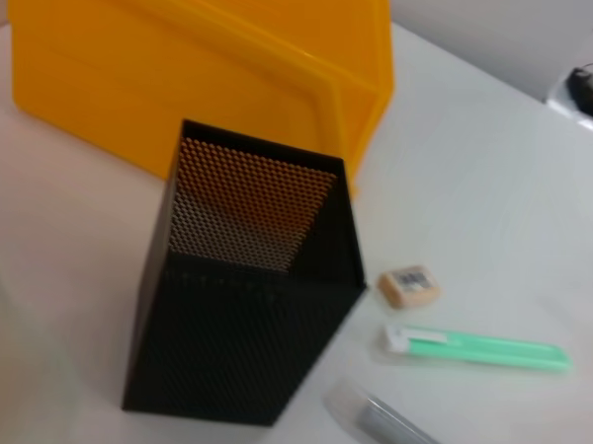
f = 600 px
Estimate the true distance between point (547,2) and point (149,179). Measure in inches. Answer: 18.4 inches
How far off is point (246,140) from point (208,110) (inches)? Answer: 3.1 inches
Let me know the depth of point (246,140). Measure in inches. Answer: 9.8 inches
